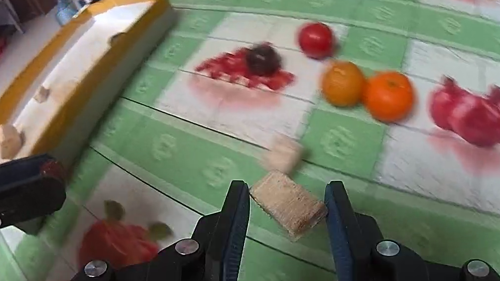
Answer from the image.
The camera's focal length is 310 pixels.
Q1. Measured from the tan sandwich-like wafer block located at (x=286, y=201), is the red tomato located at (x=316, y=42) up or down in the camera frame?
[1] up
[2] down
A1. 1

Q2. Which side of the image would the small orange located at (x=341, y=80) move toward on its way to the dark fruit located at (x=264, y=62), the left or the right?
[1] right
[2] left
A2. 2

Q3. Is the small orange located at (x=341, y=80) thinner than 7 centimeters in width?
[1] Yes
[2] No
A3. 1

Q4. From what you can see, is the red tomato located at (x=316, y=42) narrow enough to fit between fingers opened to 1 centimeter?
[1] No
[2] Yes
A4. 1

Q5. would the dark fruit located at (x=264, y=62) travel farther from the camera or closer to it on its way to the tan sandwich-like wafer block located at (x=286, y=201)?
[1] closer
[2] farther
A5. 1

